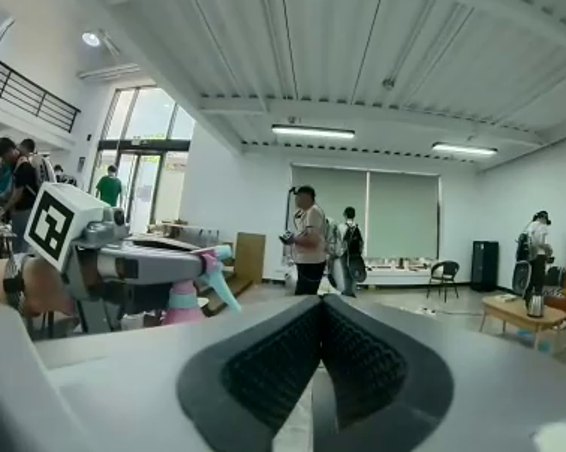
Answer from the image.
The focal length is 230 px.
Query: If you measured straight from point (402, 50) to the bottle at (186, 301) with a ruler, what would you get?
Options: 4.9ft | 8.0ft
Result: 8.0ft
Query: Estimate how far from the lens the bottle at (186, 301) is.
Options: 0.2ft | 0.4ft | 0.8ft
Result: 0.8ft
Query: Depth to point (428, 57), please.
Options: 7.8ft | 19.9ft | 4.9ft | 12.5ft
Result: 4.9ft
